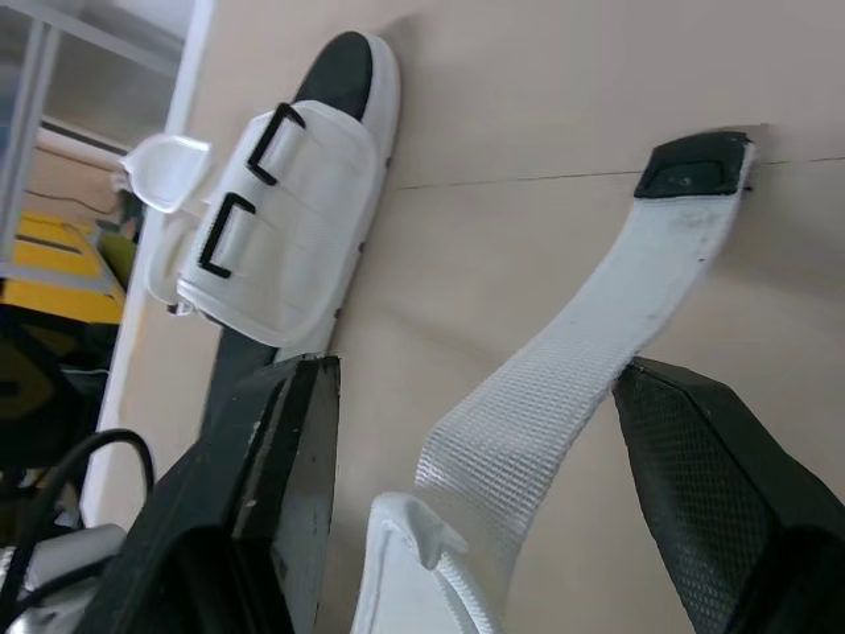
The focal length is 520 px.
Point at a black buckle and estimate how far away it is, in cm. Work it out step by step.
Pixel: (700, 164)
Edges: (647, 167), (742, 162)
Apparent span = sqrt((742 - 647)**2 + (167 - 162)**2) = 95 px
Physical span ~ 2.4 cm
Distance = focal length * physical span / apparent span = 520 * 2.4 / 95 = 13.1 cm
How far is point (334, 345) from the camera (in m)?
0.27
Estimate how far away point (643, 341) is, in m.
0.10
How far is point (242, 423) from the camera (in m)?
0.07
